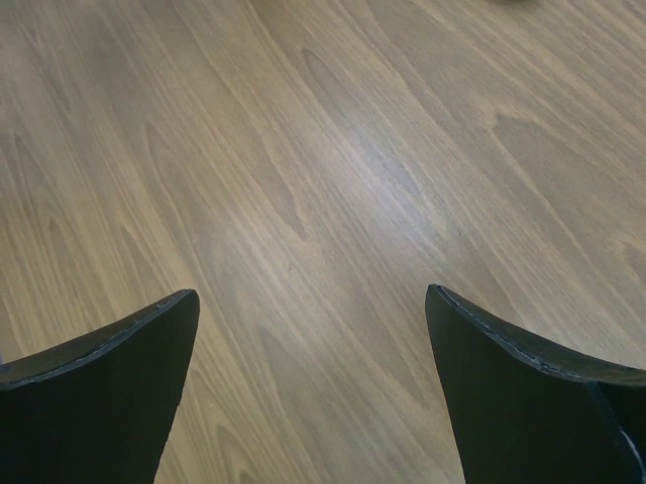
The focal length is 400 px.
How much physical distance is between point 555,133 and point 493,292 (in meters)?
0.104

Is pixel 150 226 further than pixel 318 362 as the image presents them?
Yes

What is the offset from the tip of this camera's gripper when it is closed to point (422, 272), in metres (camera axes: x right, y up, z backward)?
(0.067, 0.001, -0.105)

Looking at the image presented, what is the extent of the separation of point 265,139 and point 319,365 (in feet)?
0.570

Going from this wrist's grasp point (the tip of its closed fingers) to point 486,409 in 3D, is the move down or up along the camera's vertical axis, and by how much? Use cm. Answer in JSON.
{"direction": "down", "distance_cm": 2.0}

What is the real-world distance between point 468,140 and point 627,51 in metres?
0.101

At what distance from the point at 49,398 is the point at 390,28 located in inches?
11.95

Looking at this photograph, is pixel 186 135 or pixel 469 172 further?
pixel 186 135

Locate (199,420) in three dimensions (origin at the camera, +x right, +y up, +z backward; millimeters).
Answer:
(-92, -129, -291)

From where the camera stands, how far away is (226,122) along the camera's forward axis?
1.071ft

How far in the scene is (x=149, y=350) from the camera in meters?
0.108

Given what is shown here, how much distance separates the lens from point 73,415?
0.076 metres

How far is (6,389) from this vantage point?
0.061 metres

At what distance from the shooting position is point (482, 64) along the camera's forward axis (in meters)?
0.262

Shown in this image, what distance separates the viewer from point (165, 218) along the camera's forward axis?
1.089 ft

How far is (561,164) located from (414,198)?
89mm

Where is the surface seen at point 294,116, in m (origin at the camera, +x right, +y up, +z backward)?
(-0.024, 0.098, -0.305)

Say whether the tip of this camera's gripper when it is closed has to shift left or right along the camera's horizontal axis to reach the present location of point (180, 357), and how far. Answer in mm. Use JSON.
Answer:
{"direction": "left", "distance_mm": 42}

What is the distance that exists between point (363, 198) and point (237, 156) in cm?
11.2

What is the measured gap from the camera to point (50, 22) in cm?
43.2

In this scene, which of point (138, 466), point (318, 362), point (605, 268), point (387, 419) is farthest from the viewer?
point (318, 362)

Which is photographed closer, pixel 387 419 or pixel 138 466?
pixel 138 466

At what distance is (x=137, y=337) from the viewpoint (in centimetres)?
10.1

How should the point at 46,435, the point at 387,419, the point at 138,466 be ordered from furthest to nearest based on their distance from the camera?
the point at 387,419 > the point at 138,466 > the point at 46,435

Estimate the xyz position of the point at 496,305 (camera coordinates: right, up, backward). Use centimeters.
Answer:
(10.2, -3.6, -23.6)

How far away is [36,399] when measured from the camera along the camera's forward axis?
2.62 inches

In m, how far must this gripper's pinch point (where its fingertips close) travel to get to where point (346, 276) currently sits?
0.123
